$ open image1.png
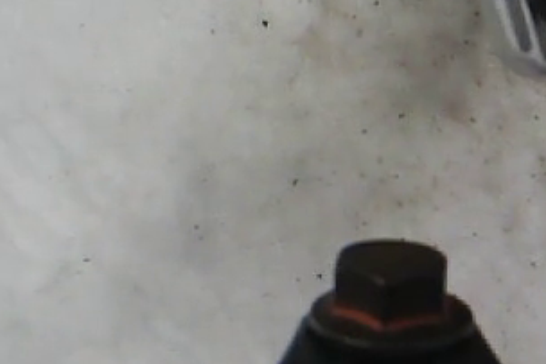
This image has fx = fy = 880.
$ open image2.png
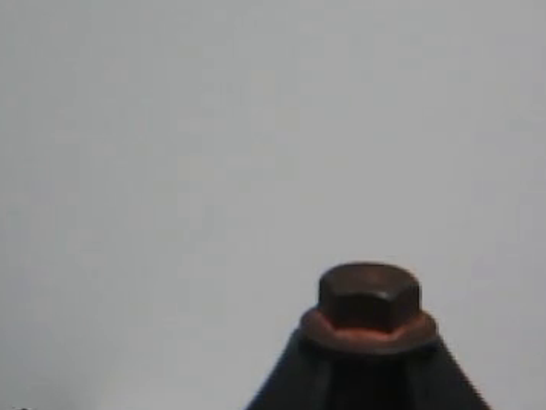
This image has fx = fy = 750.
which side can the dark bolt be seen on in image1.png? right
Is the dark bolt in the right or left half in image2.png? right
